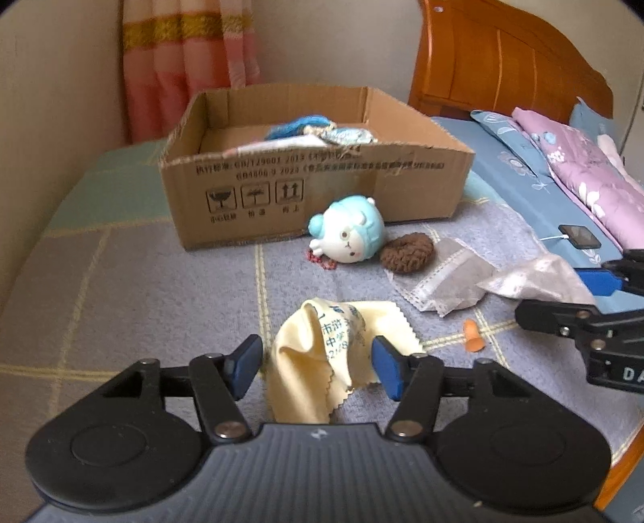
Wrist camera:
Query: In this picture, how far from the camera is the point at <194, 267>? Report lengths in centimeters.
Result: About 21.0 cm.
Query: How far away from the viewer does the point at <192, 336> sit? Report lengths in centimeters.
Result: About 17.1 cm.
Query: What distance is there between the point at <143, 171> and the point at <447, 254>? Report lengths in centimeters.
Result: About 34.4 cm.
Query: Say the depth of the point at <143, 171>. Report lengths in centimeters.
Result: About 30.7 cm.
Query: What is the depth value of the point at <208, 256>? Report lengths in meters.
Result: About 0.219 m.
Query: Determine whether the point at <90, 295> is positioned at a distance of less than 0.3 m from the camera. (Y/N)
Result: Y.
